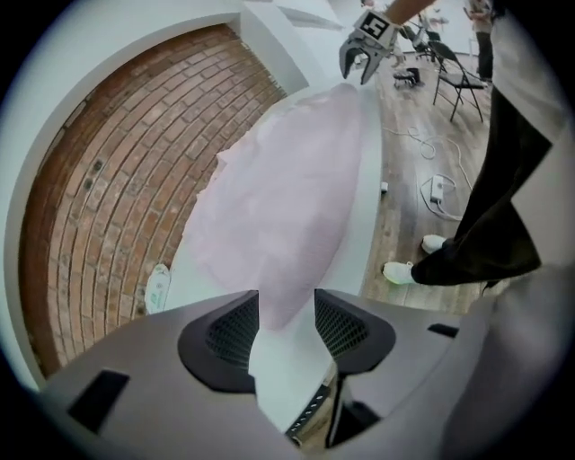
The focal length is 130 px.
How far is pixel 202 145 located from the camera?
47.6 cm

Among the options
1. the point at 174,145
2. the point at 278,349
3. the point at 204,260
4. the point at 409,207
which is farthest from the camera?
the point at 409,207

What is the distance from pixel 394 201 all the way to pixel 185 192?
46.23 inches

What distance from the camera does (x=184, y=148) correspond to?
425mm

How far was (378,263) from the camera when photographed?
2.238ft

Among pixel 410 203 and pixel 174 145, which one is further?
pixel 410 203

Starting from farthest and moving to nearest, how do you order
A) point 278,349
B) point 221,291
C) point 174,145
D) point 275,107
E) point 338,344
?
point 275,107 → point 174,145 → point 221,291 → point 278,349 → point 338,344

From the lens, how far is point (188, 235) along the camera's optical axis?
0.41 metres

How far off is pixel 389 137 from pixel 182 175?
1.62 metres

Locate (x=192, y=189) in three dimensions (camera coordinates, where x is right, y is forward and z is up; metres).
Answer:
(-0.395, 0.485, 0.161)

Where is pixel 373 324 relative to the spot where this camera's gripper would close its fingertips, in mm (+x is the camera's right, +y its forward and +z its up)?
(31, -63, 10)

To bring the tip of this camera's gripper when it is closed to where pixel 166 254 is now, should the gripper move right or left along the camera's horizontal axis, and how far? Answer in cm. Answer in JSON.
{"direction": "left", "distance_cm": 49.9}

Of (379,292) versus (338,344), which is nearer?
(338,344)

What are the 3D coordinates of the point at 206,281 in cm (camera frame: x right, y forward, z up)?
(-16.3, 23.7, -11.0)

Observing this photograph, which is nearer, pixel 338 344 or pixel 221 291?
pixel 338 344

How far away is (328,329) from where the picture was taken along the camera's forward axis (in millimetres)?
78

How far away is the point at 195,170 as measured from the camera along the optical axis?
1.571 feet

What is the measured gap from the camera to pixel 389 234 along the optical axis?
2.323 feet

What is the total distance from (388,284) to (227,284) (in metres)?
0.80

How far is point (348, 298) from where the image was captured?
2.97 inches

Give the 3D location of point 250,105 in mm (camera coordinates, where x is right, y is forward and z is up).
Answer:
(-206, 586, 683)

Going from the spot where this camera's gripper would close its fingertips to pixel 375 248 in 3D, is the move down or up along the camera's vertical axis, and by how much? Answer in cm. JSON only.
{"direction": "down", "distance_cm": 7.4}

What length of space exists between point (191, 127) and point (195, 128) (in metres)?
0.02

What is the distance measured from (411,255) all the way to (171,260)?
46.79 inches

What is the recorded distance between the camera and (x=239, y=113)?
55.8 cm

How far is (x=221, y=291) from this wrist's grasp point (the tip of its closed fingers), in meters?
0.16

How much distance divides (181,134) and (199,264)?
0.53m
